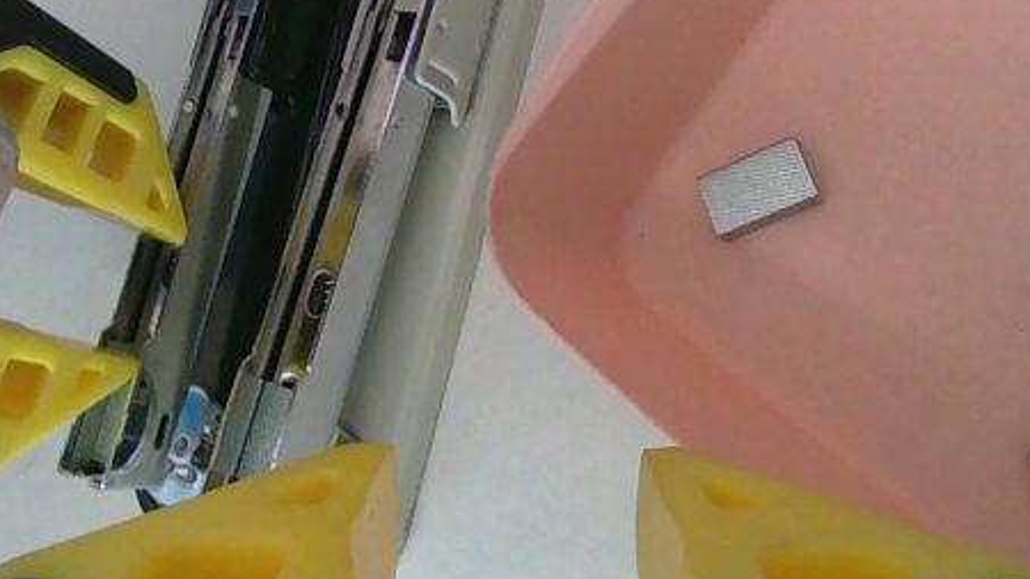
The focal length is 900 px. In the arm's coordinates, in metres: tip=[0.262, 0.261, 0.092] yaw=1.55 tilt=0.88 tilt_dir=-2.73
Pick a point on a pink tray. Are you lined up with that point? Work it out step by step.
Pink tray: pixel (577, 145)
Where the gripper would land, going straight down: (717, 474)
Error right in the picture ≈ -0.014 m
Error up in the picture ≈ 0.056 m
Picture right, in the arm's axes = (cos(yaw), sin(yaw)) = (cos(1.55), sin(1.55)) = (0.021, 1.000)
Picture up, in the arm's axes = (-sin(yaw), cos(yaw)) = (-1.000, 0.021)
Move = error right × picture right + error up × picture up = -0.014 × (0.021, 1.000) + 0.056 × (-1.000, 0.021) = (-0.056, -0.013) m
Target = tip + move = (0.262, 0.261) + (-0.056, -0.013) = (0.206, 0.248) m
Length of the move = √((-0.056)² + (-0.013)²) = 0.057 m
Lined up (within 0.02 m)? 0.057 ≥ 0.02, so no
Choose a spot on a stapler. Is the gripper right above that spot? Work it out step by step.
Stapler: pixel (374, 56)
Where the gripper would land, going straight down: (717, 474)
Error right in the picture ≈ -0.061 m
Error up in the picture ≈ 0.084 m
Picture right, in the arm's axes = (cos(yaw), sin(yaw)) = (cos(1.55), sin(1.55)) = (0.021, 1.000)
Picture up, in the arm's axes = (-sin(yaw), cos(yaw)) = (-1.000, 0.021)
Move = error right × picture right + error up × picture up = -0.061 × (0.021, 1.000) + 0.084 × (-1.000, 0.021) = (-0.085, -0.059) m
Target = tip + move = (0.262, 0.261) + (-0.085, -0.059) = (0.177, 0.202) m
Length of the move = √((-0.085)² + (-0.059)²) = 0.103 m
Lined up (within 0.02 m)? 0.103 ≥ 0.02, so no
